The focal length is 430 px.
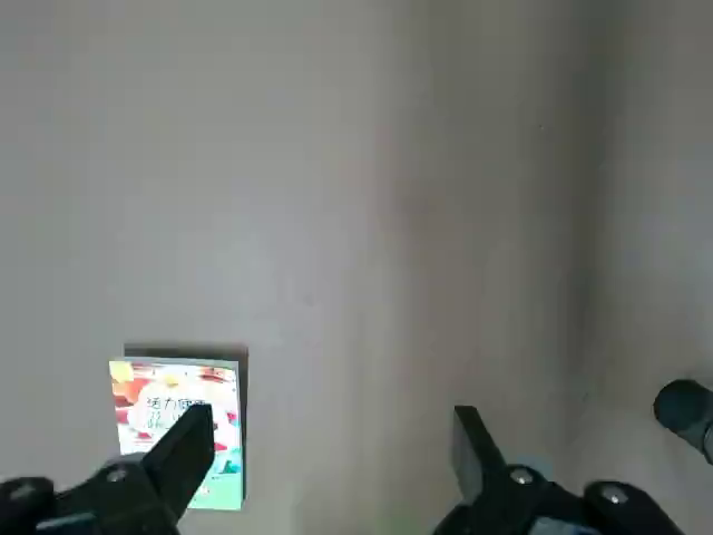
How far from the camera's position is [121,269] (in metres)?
0.580

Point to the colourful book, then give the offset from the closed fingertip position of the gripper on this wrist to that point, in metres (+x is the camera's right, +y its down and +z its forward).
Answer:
(157, 394), offset (-0.266, 0.113, 0.430)

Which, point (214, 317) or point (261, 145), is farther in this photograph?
point (214, 317)

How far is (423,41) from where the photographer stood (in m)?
0.541

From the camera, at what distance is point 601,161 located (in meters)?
0.576

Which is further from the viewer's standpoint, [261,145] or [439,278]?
[439,278]

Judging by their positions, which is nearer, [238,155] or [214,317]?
[238,155]

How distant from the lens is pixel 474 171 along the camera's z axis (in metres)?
0.573

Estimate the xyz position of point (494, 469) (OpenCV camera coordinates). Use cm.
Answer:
(3.3, 4.8, 10.4)

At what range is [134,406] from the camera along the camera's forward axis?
59.2 centimetres

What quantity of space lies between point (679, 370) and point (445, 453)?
1.211 feet

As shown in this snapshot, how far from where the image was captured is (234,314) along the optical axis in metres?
0.599

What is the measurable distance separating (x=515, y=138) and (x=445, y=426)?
419 mm

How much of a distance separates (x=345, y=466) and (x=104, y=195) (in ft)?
1.673

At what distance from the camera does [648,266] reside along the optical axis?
1.985ft

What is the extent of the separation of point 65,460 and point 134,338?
0.729ft

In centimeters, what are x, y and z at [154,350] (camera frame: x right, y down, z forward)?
(-28.7, 10.8, 60.5)

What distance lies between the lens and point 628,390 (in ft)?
2.104
